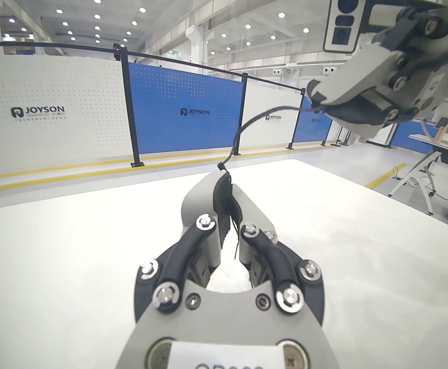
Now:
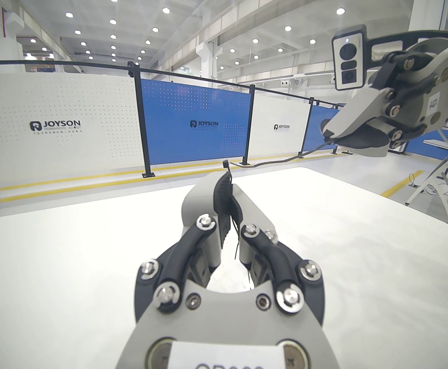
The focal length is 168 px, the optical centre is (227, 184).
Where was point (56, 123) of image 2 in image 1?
[39, 109]
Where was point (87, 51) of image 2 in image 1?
[69, 32]
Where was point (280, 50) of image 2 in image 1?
[273, 37]
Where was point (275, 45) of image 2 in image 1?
[268, 31]
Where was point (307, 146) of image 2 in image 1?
[297, 137]
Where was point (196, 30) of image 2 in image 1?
[186, 12]
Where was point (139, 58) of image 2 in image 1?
[125, 39]
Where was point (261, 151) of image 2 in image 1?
[252, 142]
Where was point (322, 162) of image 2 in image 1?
[311, 153]
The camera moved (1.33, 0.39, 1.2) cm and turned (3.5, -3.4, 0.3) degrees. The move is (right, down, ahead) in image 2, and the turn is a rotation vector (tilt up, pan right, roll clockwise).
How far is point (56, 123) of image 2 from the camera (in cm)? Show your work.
Match in image 1: (39, 109)
Lens distortion: too large to triangulate
Estimated depth ≈ 145.3 cm
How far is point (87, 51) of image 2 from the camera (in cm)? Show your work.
Match in image 1: (69, 32)
Lens distortion: too large to triangulate
Estimated depth ≈ 501.3 cm
